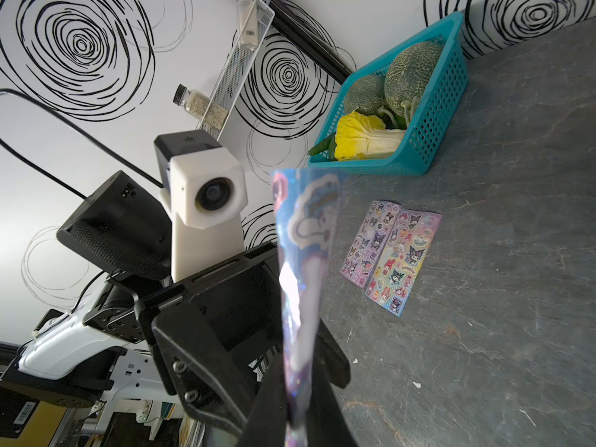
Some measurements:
[request] What's the distance to the basket near (x=432, y=116) from the camera position?
a: 90.4 cm b: 42.3 cm c: 19.8 cm
[reply] b
[request] How much distance separates the camera from the point at (x=250, y=263)?
a: 2.2 cm b: 16.6 cm c: 4.4 cm d: 8.5 cm
[reply] b
[request] How far away does the point at (x=347, y=63) sit from the point where this was shot?
a: 109.0 cm b: 73.9 cm
[reply] b
[request] Between the point at (x=476, y=117) and the point at (x=329, y=34), how much farther out is the latter?
a: 25.6 cm b: 16.4 cm
[reply] a
[request] Going by depth from the camera, is the point at (x=378, y=379) the nearer one relative to the point at (x=533, y=400)?
a: No b: Yes
[reply] a
